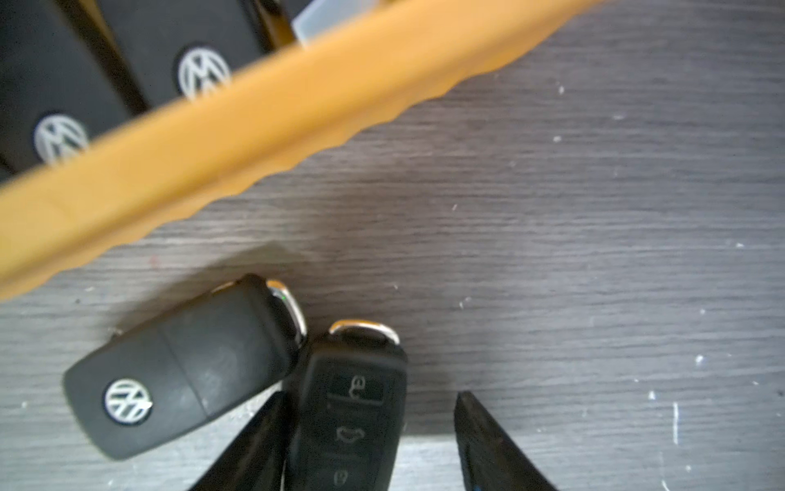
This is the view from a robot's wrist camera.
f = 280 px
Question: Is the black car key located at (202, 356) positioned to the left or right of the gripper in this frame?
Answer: left

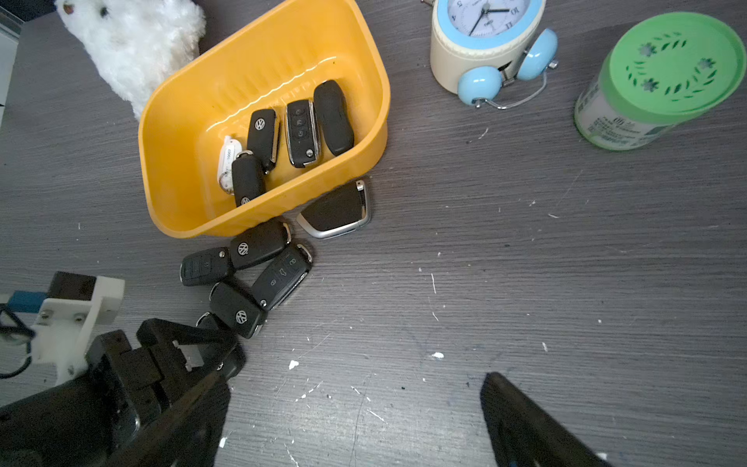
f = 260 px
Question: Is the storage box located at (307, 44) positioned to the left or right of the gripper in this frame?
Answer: left

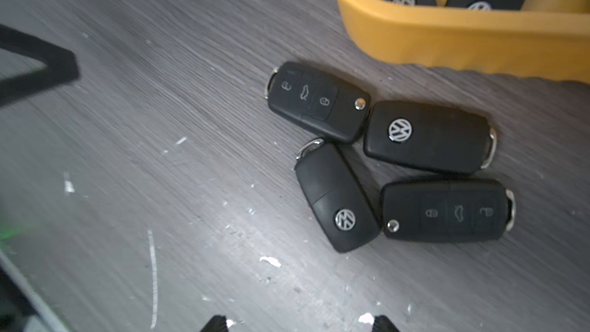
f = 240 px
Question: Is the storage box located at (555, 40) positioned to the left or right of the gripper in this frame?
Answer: right

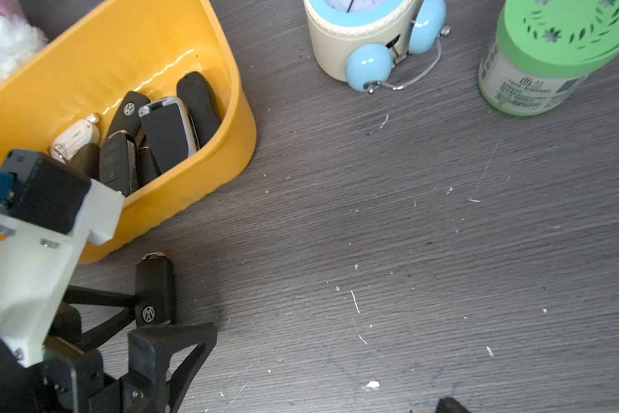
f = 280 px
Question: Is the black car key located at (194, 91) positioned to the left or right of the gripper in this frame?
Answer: left

